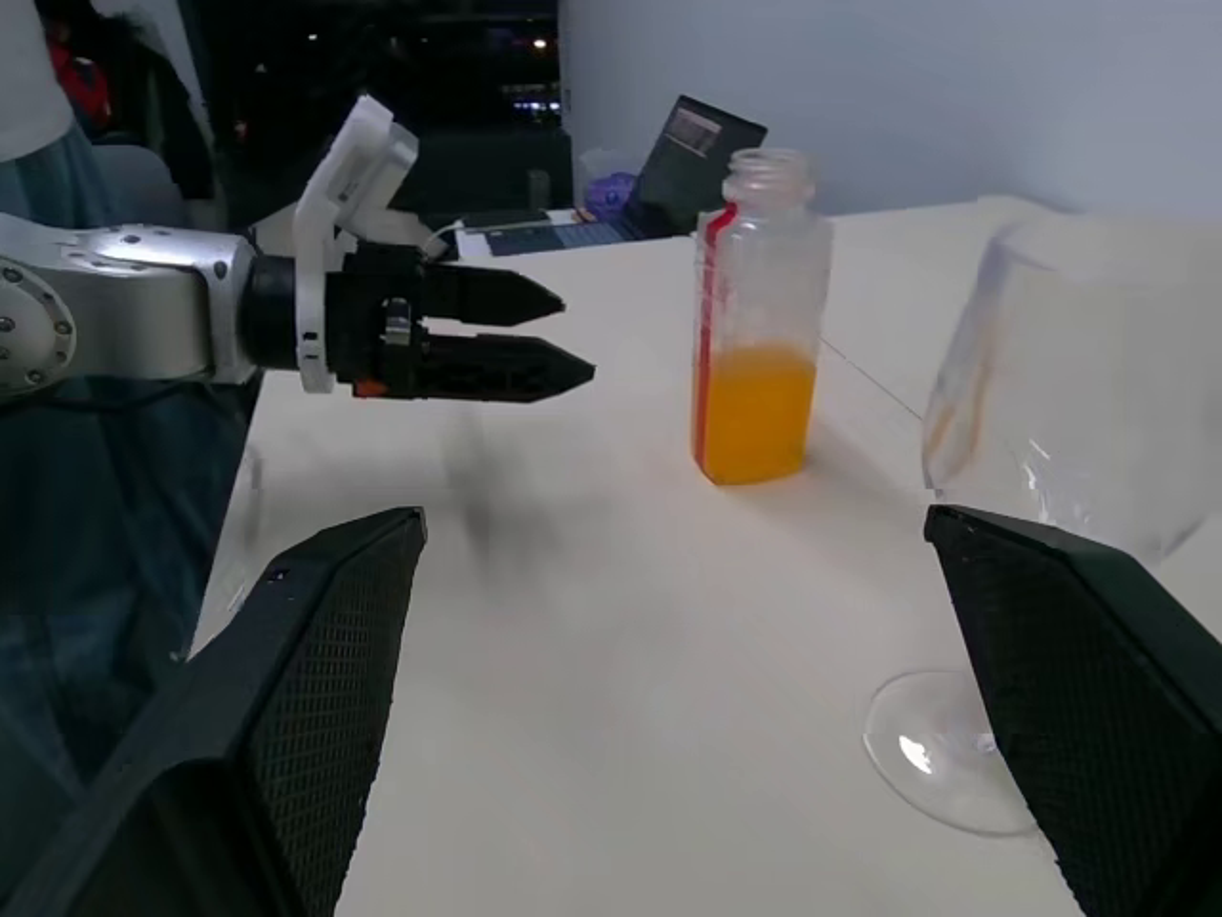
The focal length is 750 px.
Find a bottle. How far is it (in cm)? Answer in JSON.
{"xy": [760, 249], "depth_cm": 31.2}
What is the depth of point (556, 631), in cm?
29.6
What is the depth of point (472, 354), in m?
0.312
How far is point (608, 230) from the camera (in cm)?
109.5
